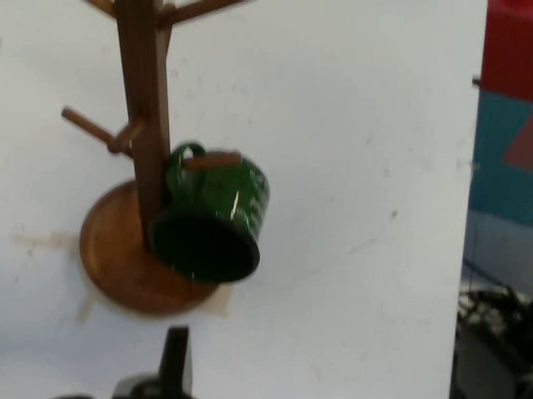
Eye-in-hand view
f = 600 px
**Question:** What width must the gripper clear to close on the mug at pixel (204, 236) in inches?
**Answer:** About 2.9 in, judging by the image.

